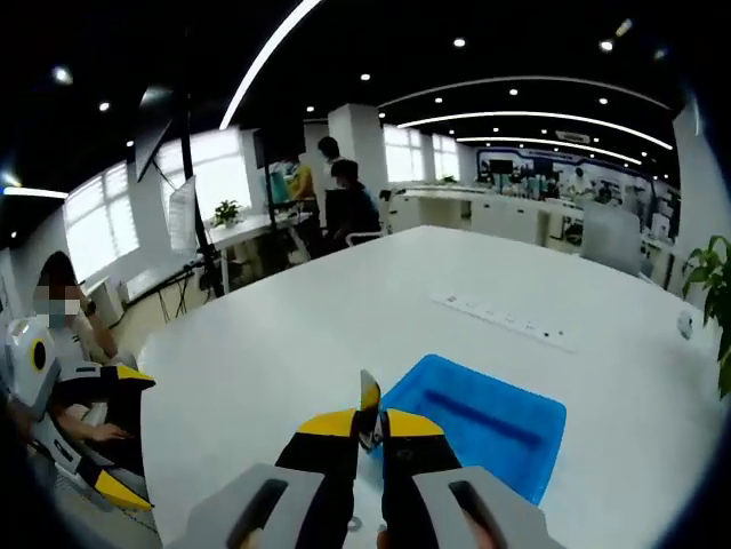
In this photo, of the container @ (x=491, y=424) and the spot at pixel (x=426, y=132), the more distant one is the spot at pixel (x=426, y=132).
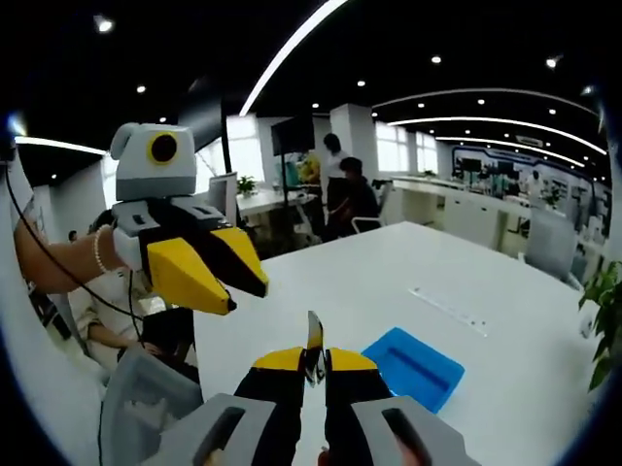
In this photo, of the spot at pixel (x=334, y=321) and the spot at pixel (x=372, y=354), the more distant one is the spot at pixel (x=334, y=321).
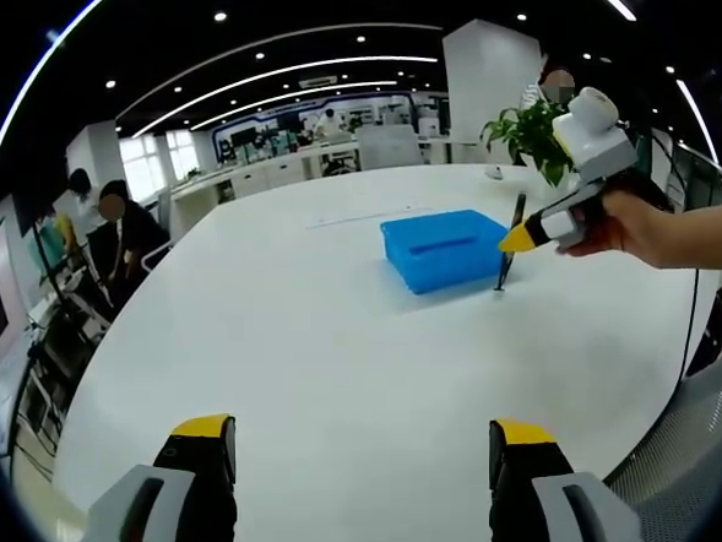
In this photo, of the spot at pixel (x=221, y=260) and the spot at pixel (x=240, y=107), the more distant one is the spot at pixel (x=240, y=107).
